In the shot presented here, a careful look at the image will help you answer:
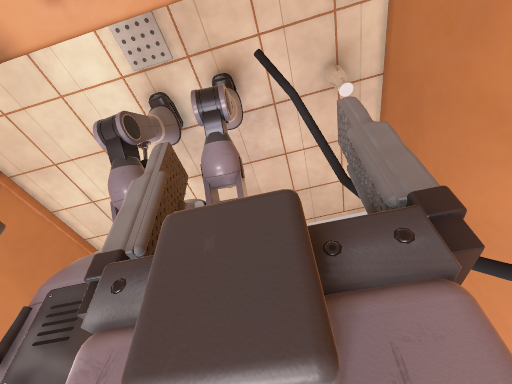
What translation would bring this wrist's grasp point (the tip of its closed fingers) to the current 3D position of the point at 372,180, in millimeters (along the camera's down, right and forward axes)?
(25, 44, -56)

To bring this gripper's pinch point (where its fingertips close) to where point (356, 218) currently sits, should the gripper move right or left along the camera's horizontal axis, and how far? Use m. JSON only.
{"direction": "right", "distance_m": 0.028}

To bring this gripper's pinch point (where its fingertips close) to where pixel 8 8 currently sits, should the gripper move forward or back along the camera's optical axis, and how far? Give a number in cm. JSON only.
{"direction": "forward", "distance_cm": 15.0}

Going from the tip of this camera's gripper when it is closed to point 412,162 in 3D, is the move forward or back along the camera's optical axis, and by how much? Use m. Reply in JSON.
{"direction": "back", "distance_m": 0.061}

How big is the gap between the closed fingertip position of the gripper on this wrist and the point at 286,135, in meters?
1.258

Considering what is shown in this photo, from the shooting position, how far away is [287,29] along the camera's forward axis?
1041 mm

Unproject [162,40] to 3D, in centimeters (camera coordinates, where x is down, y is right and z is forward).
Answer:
(-59.1, -36.5, 103.1)

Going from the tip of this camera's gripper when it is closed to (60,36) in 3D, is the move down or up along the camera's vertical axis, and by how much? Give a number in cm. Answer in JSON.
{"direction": "up", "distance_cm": 16.3}

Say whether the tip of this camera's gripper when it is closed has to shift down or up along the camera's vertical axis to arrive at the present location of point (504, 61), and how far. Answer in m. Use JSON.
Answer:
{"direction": "up", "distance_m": 0.256}

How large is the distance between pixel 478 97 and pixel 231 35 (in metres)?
0.848

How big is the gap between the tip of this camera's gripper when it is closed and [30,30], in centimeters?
36.1

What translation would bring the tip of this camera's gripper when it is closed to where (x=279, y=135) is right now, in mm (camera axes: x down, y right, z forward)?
(-264, 122, 1217)

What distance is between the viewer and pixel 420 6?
81.8 centimetres

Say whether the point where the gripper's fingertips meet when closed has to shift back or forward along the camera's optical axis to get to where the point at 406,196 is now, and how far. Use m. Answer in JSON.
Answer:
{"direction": "back", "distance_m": 0.069}

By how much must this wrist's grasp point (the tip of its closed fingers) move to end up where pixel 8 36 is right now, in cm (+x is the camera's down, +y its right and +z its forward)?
(-16.1, -30.3, 16.9)

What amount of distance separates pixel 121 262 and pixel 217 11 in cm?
114.5

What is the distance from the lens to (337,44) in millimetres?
1087

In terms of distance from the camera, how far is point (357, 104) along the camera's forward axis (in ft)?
0.428

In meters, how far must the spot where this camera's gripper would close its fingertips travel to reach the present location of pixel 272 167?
1.368

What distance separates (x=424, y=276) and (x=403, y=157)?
53 mm
